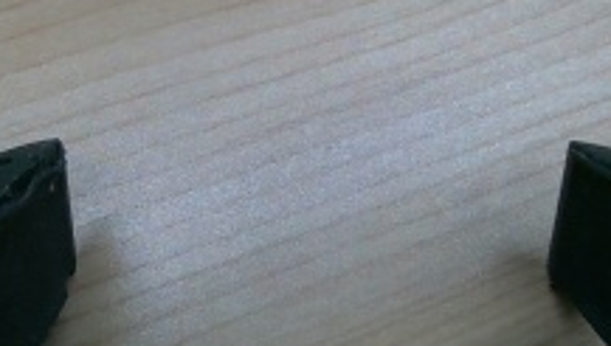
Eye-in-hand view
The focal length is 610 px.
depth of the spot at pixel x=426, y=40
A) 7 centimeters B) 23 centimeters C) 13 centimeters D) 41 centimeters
C)
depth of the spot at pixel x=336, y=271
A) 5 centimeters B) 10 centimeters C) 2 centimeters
B)
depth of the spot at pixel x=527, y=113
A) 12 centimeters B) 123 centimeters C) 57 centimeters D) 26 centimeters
A)
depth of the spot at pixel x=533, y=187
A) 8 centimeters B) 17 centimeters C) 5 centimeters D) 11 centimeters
D)
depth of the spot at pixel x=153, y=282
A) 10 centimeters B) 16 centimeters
A)
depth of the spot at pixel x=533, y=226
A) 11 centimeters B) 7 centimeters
A)
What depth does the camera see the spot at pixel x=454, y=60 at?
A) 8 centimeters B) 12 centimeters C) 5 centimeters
B)
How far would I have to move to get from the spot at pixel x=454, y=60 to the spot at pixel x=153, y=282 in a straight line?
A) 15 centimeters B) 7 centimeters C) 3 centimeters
B)
